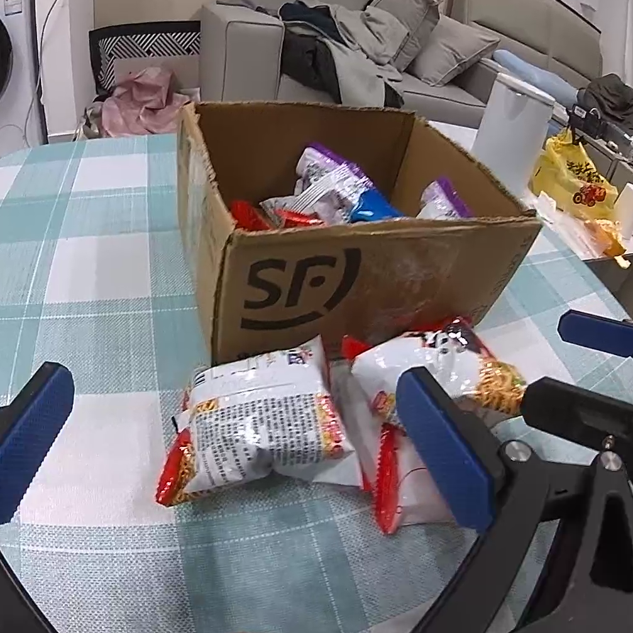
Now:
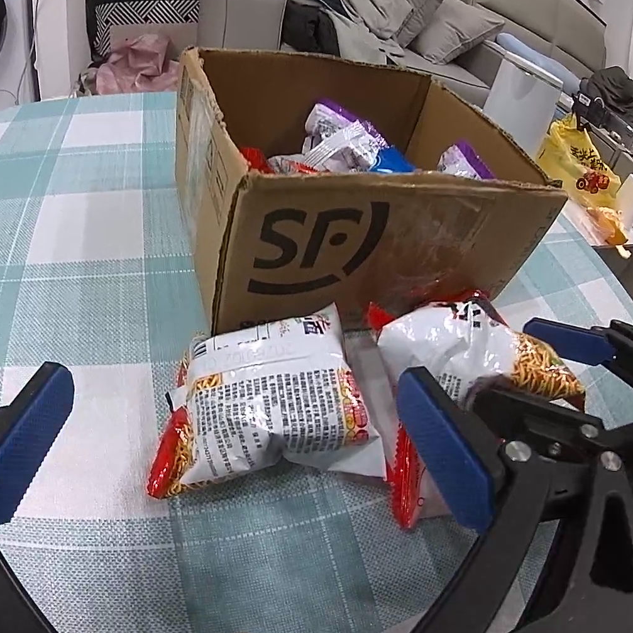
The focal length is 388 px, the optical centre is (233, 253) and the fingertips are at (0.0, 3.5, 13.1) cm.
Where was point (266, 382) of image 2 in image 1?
[255, 405]
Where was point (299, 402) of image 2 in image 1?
[283, 422]
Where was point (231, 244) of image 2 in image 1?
[223, 289]
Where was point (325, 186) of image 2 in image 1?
[301, 239]
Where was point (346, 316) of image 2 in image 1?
[330, 347]
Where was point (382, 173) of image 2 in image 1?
[356, 221]
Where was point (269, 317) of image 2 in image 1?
[262, 349]
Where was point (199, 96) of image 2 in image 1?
[195, 153]
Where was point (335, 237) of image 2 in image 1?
[314, 280]
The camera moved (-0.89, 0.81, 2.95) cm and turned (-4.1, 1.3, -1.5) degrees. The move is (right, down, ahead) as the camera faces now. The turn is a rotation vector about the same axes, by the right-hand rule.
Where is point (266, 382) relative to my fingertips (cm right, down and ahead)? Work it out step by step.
In image 1: (255, 405)
Lens distortion: small
Corrected for the turn = (255, 405) rotated by (4.1, -1.3, 1.5) degrees = (242, 374)
Disparity in x = 242 - 266 = -24 px
Pixels from centre = 242 - 233 = 9 px
Depth = (focal length · move right - pixels from centre · move ahead) / disparity = (388 · (-0.89) - 9 · 2.95) / (-24) = (-345.32 - 26.55) / (-24) = -371.87 / (-24) = 15.5 cm
Right of the camera ≈ 1.4 cm
Down from the camera ≈ 5.4 cm
From the fingertips = (right, down, depth) - fingertips = (1.4, 5.4, 15.5) - (0.0, 3.5, 13.1) = (1.4, 1.9, 2.4) cm
Is that point where the fingertips would close? no
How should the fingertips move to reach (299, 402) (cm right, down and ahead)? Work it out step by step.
In image 1: (283, 422)
Lens distortion: large, but it mostly cancels out here
Corrected for the turn = (283, 422) rotated by (4.1, -1.3, 1.5) degrees = (269, 391)
Disparity in x = 269 - 299 = -30 px
Pixels from centre = 269 - 233 = 36 px
Depth = (focal length · move right - pixels from centre · move ahead) / disparity = (388 · (-0.89) - 36 · 2.95) / (-30) = (-345.32 - 106.2) / (-30) = -451.52 / (-30) = 15.1 cm
Right of the camera ≈ 2.7 cm
Down from the camera ≈ 6.1 cm
From the fingertips = (right, down, depth) - fingertips = (2.7, 6.1, 15.1) - (0.0, 3.5, 13.1) = (2.7, 2.6, 2.0) cm
Is that point where the fingertips would close? no
